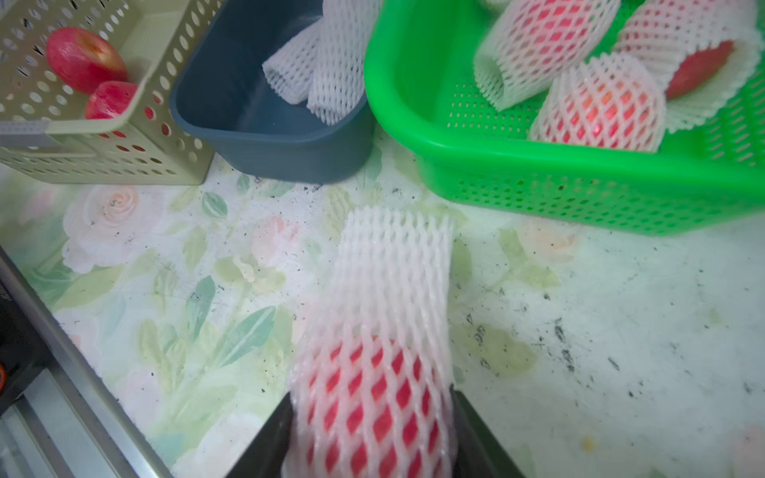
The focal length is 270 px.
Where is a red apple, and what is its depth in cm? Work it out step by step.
Position in the image: (86, 62)
Endpoints: (63, 80), (106, 41)
Size in pixels = sqrt((106 - 63)^2 + (80 - 41)^2) = 58 px
True size ≈ 5.9 cm
Depth = focal length * true size / size in pixels = 270 * 5.9 / 58 = 27.5 cm
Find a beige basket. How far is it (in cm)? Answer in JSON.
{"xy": [134, 148], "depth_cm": 21.0}
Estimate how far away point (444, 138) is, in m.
0.125
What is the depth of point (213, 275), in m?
0.222
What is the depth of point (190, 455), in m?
0.179
